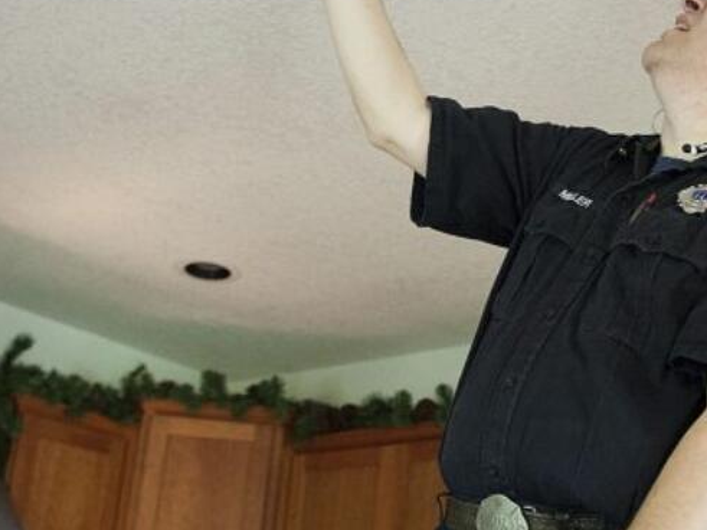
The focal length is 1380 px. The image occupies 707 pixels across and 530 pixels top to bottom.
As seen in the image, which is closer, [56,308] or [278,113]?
[278,113]

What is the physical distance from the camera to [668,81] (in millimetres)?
1508

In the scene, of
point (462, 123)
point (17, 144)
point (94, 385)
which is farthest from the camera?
point (94, 385)

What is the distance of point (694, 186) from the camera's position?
129 centimetres

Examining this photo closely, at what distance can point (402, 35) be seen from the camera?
290 centimetres

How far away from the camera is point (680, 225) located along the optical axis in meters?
1.24

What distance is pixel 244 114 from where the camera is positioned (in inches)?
131

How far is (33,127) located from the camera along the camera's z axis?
352 centimetres

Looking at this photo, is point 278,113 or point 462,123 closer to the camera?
point 462,123

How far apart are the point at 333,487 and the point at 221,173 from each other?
140 cm

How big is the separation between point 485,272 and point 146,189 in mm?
1009

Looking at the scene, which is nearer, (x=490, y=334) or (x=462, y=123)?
(x=490, y=334)

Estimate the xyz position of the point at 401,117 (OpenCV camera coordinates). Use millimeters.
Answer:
(55, -170, 1591)

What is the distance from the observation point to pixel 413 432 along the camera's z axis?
4435 mm

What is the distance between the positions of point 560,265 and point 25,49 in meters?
2.10

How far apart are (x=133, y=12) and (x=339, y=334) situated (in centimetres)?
209

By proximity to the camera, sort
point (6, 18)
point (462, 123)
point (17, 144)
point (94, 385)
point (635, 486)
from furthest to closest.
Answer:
point (94, 385) → point (17, 144) → point (6, 18) → point (462, 123) → point (635, 486)

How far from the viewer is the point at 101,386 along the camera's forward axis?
456 cm

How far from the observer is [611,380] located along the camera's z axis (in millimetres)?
1173

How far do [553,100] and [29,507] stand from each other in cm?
220

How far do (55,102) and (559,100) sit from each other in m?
1.20

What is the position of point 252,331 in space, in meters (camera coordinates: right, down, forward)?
(-0.35, 0.24, 4.92)

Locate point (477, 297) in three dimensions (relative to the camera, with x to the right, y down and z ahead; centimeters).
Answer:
(39, 10, 429)
